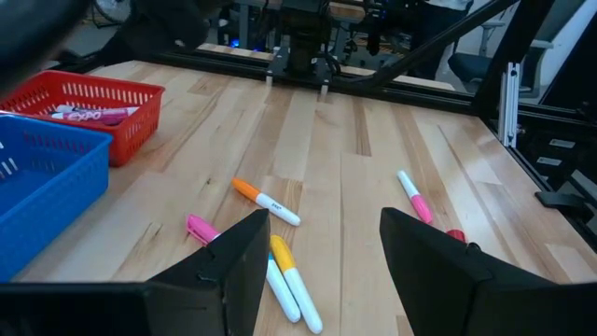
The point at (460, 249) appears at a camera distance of 73 mm.
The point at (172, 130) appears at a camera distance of 404 mm.
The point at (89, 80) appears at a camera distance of 375 mm.
